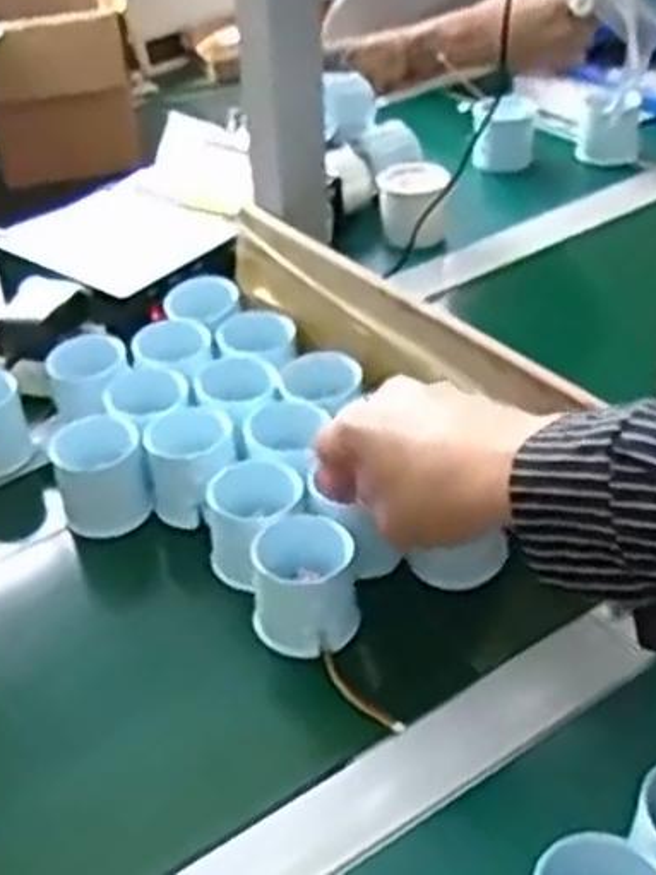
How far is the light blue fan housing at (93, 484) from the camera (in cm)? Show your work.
Opposite edges: (86, 416), (120, 537)
Actual span ≈ 7.6 cm
Span in pixels = √((120 − 86)² + (537 − 416)²) = 126 px
Focal length ≈ 1140 px
Distance from the camera = focal length × actual span / span in pixels = 1140 × 7.6 / 126 = 68.8 cm
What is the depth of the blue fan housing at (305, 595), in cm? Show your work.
Opposite edges: (305, 513), (305, 659)
Actual span ≈ 7.5 cm
Span in pixels = 659 − 513 = 146 px
Distance from the camera = focal length × actual span / span in pixels = 1140 × 7.5 / 146 = 58.6 cm
